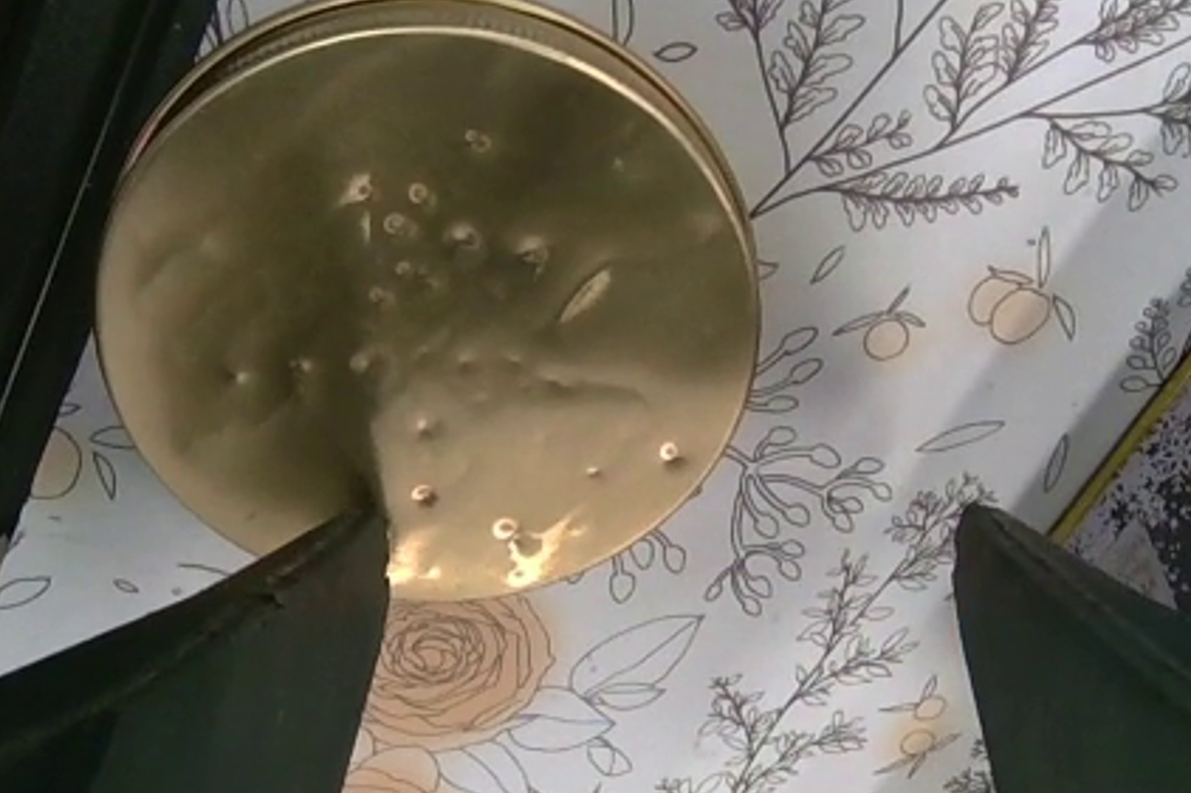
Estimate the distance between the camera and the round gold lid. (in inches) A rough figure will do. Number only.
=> 5
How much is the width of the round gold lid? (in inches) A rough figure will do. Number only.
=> 3
